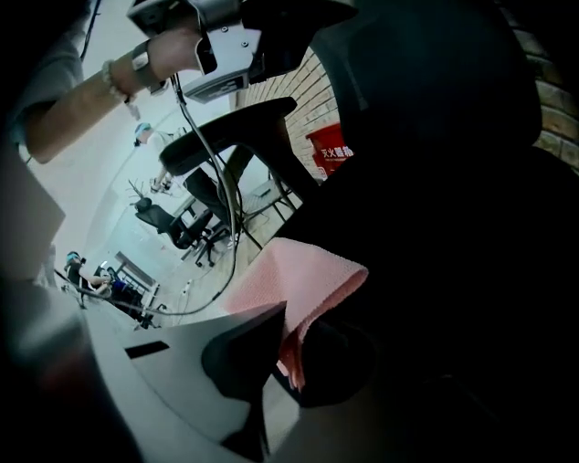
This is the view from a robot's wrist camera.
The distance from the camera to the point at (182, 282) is 167 cm.
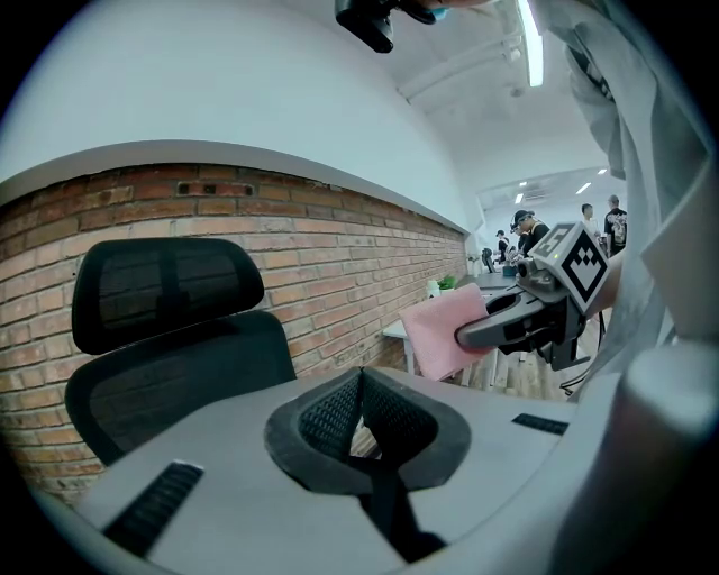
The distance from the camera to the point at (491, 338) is 16 cm.
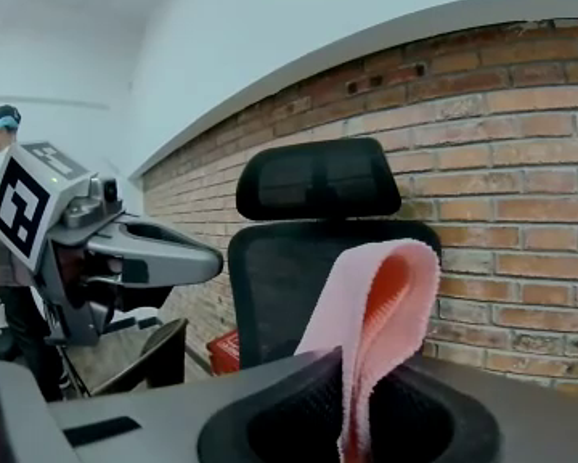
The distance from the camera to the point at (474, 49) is 37 cm.
